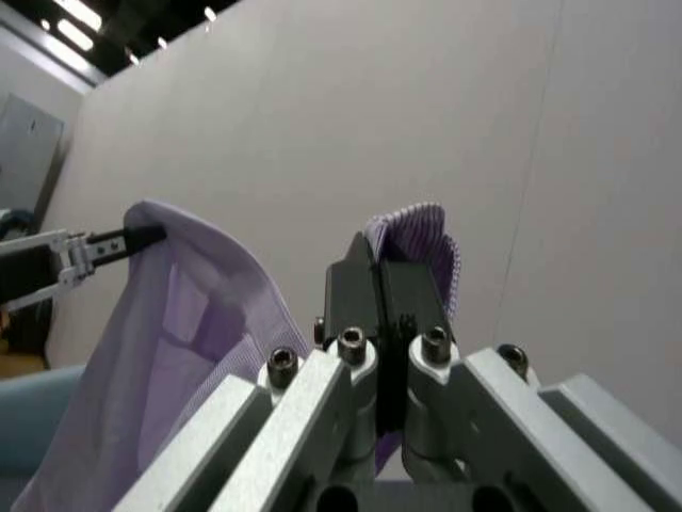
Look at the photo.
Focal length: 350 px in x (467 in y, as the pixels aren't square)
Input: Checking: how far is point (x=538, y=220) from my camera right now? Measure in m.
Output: 0.673
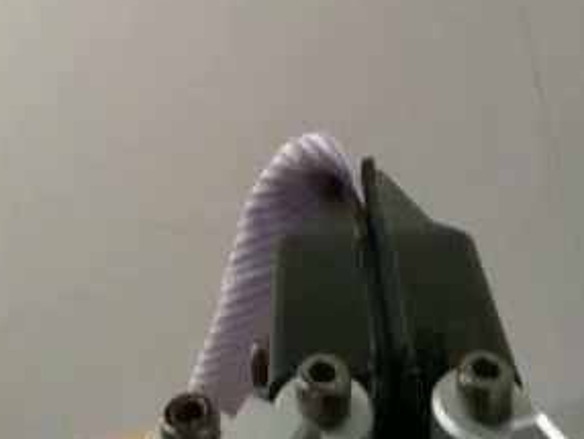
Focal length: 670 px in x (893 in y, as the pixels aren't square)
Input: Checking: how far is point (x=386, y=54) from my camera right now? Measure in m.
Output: 0.761
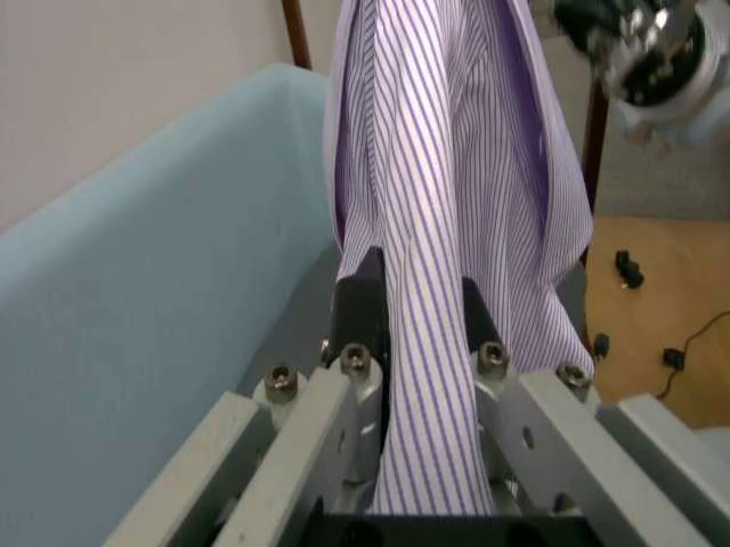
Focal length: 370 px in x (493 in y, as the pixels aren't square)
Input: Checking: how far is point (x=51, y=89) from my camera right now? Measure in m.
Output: 0.534
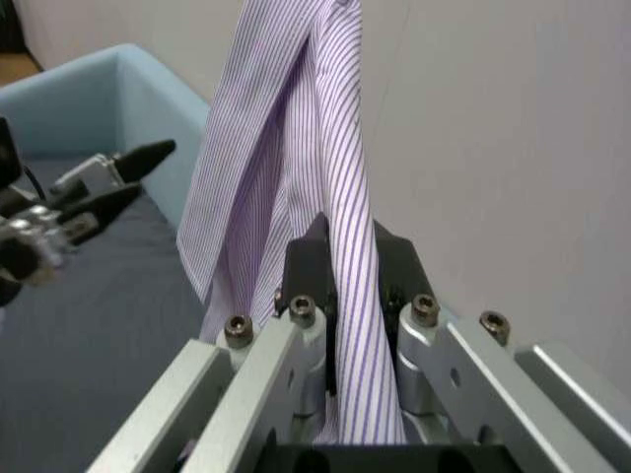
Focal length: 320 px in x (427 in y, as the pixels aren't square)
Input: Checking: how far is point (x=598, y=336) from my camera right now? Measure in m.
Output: 0.550
